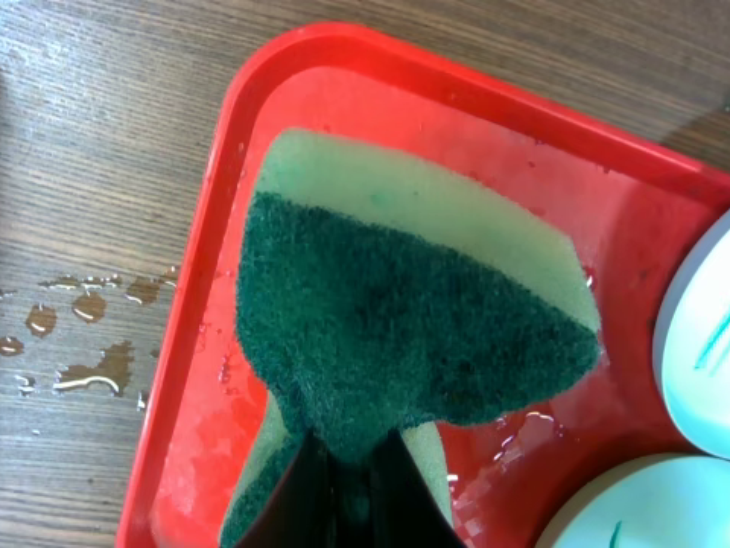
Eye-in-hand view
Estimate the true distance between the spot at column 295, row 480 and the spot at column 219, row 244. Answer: About 165 mm.
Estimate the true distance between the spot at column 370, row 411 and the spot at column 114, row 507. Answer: About 236 mm.
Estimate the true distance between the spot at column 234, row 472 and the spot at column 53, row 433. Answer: About 89 mm.
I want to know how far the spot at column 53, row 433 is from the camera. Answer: About 233 mm.
